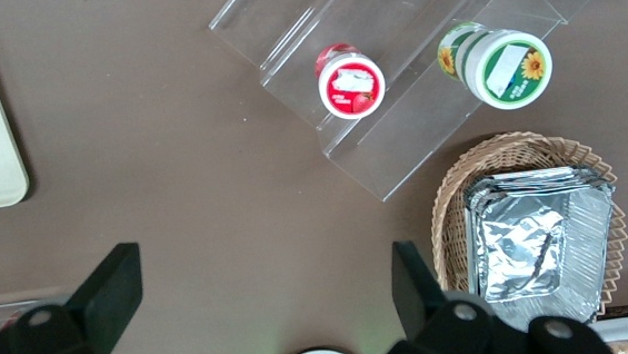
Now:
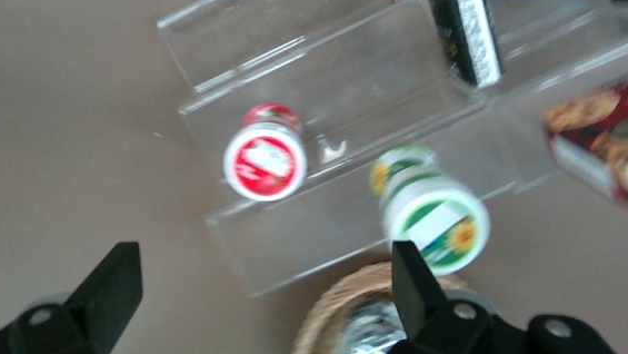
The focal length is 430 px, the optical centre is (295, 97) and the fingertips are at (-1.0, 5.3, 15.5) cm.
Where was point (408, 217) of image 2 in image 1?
[483, 71]
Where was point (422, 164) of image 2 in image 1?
[475, 31]
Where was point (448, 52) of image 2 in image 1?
out of view
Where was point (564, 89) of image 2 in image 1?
out of view
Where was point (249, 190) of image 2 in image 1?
[349, 113]
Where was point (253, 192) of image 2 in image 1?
[353, 113]
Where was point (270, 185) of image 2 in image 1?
[364, 101]
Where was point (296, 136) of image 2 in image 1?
[366, 56]
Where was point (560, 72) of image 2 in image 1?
out of view
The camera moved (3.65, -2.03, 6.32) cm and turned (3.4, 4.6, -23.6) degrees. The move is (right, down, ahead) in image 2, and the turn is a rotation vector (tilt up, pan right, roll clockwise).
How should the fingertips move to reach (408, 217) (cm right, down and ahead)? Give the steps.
Match in image 1: (483, 71)
Lens distortion: small
Without the rotation = (483, 71) rotated by (-3.4, -4.6, 23.6) degrees = (434, 165)
Disparity in y = 165 - 217 = -52 px
Pixels from centre = 165 - 97 = 68 px
Depth = (focal length × move down - pixels from centre × move ahead) / disparity = (430 × (-2.03) - 68 × 6.32) / (-52) = (-872.9 - 429.76) / (-52) = -1302.66 / (-52) = 25.1 cm
Right of the camera = (x - centre x) × depth / focal length = (408 - 295) × 25.1 / 430 = 6.6 cm
Down from the camera = (y - centre y) × depth / focal length = (217 - 97) × 25.1 / 430 = 7.0 cm
From the fingertips = (right, down, depth) - fingertips = (6.6, 7.0, 25.1) - (-1.0, 5.3, 15.5) = (7.6, 1.7, 9.6) cm
Between the fingers? no
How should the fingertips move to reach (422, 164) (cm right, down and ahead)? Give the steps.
Match in image 1: (475, 31)
Lens distortion: small
Without the rotation = (475, 31) rotated by (-3.4, -4.6, 23.6) degrees = (442, 126)
Disparity in y = 126 - 164 = -38 px
Pixels from centre = 126 - 97 = 29 px
Depth = (focal length × move down - pixels from centre × move ahead) / disparity = (430 × (-2.03) - 29 × 6.32) / (-38) = (-872.9 - 183.28) / (-38) = -1056.18 / (-38) = 27.8 cm
Right of the camera = (x - centre x) × depth / focal length = (422 - 295) × 27.8 / 430 = 8.2 cm
Down from the camera = (y - centre y) × depth / focal length = (164 - 97) × 27.8 / 430 = 4.3 cm
From the fingertips = (right, down, depth) - fingertips = (8.2, 4.3, 27.8) - (-1.0, 5.3, 15.5) = (9.2, -1.0, 12.3) cm
Between the fingers? no
